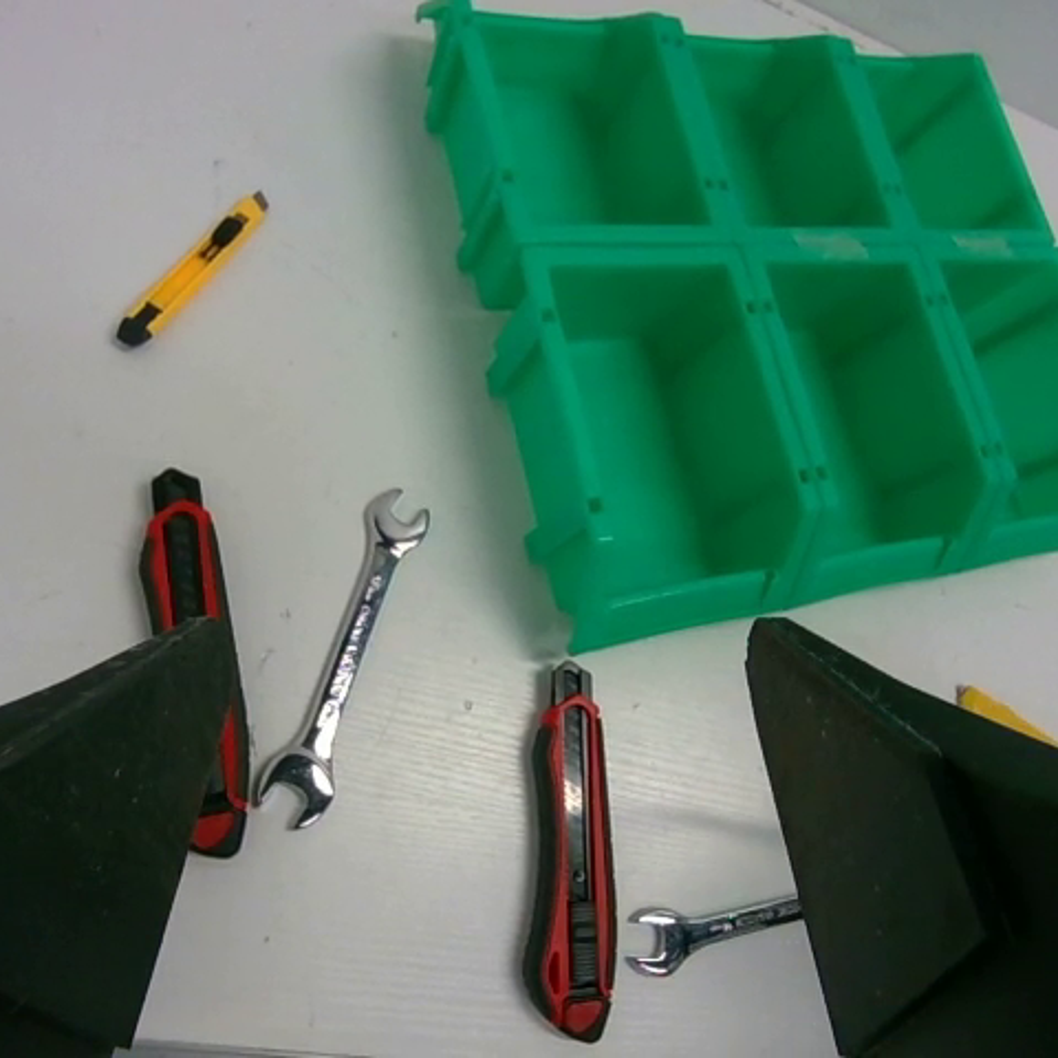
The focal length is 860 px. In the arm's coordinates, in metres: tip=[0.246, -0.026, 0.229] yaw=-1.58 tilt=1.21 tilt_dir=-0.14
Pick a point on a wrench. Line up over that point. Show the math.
Wrench: at (307, 765)
Where the gripper would land: (324, 737)
Error right in the image: about -0.006 m
Error up in the image: about -0.012 m
Image right, in the arm's axes = (cos(yaw), sin(yaw)) = (cos(-1.58), sin(-1.58)) = (-0.009, -1.000)
Image up, in the arm's axes = (-sin(yaw), cos(yaw)) = (1.000, -0.009)
Move = error right * image right + error up * image up = -0.006 * (-0.009, -1.000) + (-0.012) * (1.000, -0.009) = (-0.012, 0.006) m
Target = tip + move = (0.246, -0.026) + (-0.012, 0.006) = (0.234, -0.020) m
Length of the move = sqrt((-0.012)^2 + 0.006^2) = 0.013 m
Lined up to begin with (within 0.02 m)? 0.013 < 0.02, so yes
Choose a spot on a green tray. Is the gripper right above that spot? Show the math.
Green tray: at (684, 186)
Where the gripper would land: (324, 737)
Error right in the image: about 0.155 m
Error up in the image: about 0.273 m
Image right, in the arm's axes = (cos(yaw), sin(yaw)) = (cos(-1.58), sin(-1.58)) = (-0.009, -1.000)
Image up, in the arm's axes = (-sin(yaw), cos(yaw)) = (1.000, -0.009)
Move = error right * image right + error up * image up = 0.155 * (-0.009, -1.000) + 0.273 * (1.000, -0.009) = (0.272, -0.157) m
Target = tip + move = (0.246, -0.026) + (0.272, -0.157) = (0.518, -0.183) m
Length of the move = sqrt(0.272^2 + (-0.157)^2) = 0.314 m
Lined up (within 0.02 m)? 0.314 >= 0.02, so no
